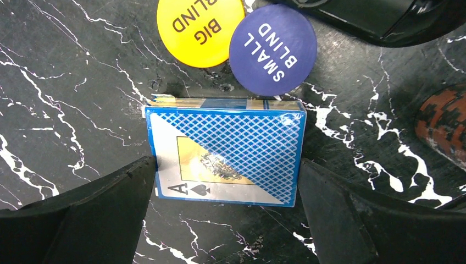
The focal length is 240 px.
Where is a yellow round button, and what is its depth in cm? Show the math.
Location: (198, 23)
Opposite edges: (160, 33), (232, 33)
Apparent span = 232 − 160 = 72 px
Physical span ≈ 4.1 cm
Distance = focal length × physical span / apparent span = 240 × 4.1 / 72 = 13.7 cm
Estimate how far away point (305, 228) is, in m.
0.184
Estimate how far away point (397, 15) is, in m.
0.103
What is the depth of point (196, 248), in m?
0.207
